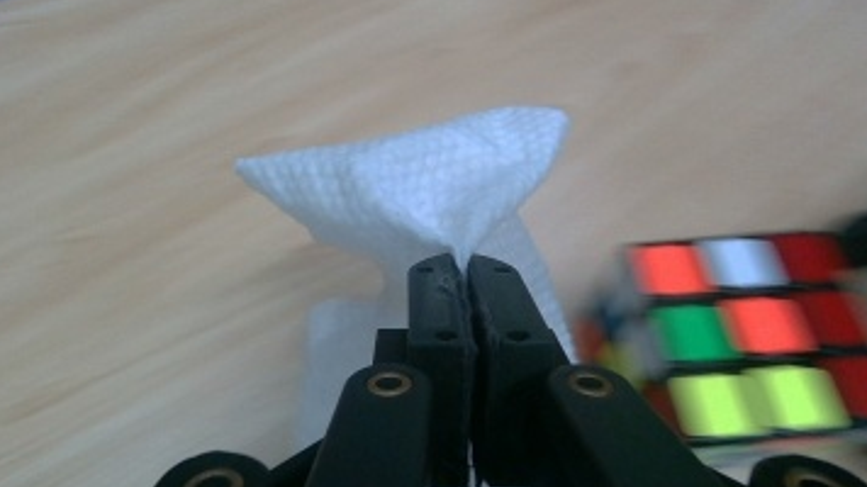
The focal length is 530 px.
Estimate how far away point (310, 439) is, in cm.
18.0
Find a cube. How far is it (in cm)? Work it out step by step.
Pixel: (756, 344)
Endpoints: (729, 326), (809, 326)
Size in the image = 809 - 729 = 80 px
Real size: about 2.0 cm
Depth = focal length * real size / size in the image = 530 * 2.0 / 80 = 13.2 cm
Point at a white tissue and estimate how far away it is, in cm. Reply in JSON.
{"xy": [429, 183], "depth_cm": 10.8}
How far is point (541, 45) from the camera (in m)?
0.267
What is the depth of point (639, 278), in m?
0.144
